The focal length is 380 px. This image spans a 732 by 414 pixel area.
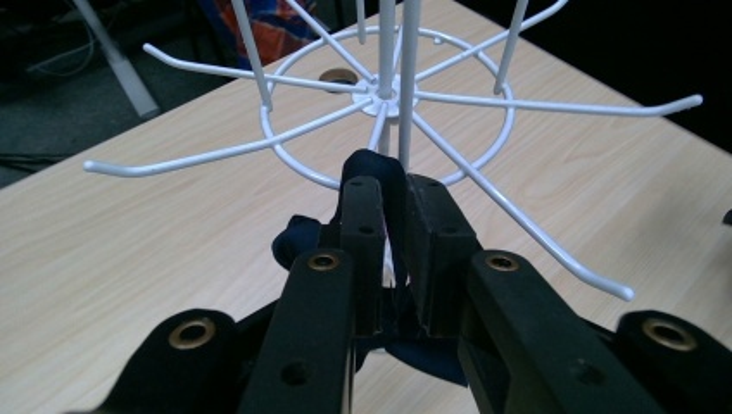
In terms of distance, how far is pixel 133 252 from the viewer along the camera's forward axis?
1.107 feet

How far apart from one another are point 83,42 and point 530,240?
190.3 centimetres

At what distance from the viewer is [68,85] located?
4.569ft

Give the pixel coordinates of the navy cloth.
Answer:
(297, 242)

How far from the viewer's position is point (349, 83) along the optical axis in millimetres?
467

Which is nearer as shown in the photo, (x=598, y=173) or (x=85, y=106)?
(x=598, y=173)

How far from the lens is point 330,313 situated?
0.061 meters

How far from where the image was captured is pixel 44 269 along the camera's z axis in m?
0.328

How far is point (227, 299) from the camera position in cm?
31.4

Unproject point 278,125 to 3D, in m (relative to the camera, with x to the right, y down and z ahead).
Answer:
(-0.099, -0.093, 0.423)

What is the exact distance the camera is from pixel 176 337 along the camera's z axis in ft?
0.191

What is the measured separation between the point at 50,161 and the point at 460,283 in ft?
5.014

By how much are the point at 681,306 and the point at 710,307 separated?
0.023 meters

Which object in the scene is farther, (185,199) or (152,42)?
(152,42)

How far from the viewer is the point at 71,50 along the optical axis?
149.8 centimetres

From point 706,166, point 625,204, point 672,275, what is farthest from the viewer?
point 706,166

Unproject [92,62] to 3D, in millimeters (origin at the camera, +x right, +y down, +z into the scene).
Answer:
(-1080, -570, 1465)

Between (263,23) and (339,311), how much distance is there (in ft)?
3.333
